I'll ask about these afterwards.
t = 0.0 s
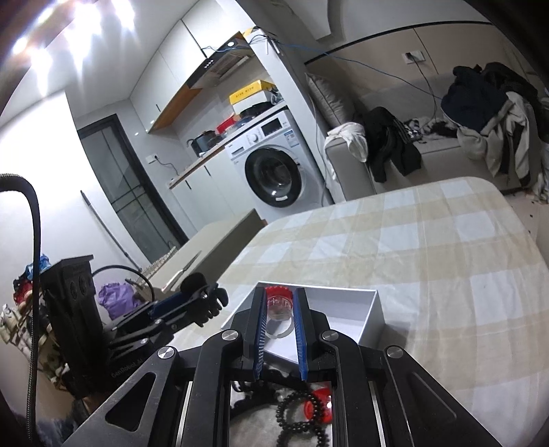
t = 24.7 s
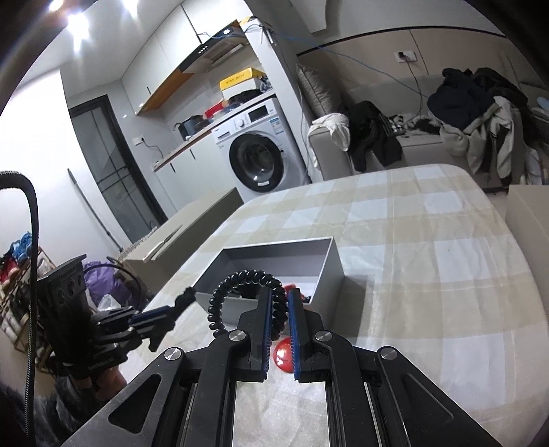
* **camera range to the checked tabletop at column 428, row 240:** 0.24 meters.
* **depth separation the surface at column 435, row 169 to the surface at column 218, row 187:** 1.50 meters.
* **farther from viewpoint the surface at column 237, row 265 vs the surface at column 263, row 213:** The surface at column 263, row 213.
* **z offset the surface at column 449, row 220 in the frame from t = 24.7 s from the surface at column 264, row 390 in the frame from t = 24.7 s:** 0.08 meters.
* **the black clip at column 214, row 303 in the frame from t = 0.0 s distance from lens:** 0.18 meters.
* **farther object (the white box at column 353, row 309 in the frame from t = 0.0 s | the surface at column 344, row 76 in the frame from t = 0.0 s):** The surface at column 344, row 76 in the frame from t = 0.0 s.
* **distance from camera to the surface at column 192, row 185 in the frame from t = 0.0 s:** 2.04 meters.
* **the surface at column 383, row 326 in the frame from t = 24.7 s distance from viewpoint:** 0.18 meters.
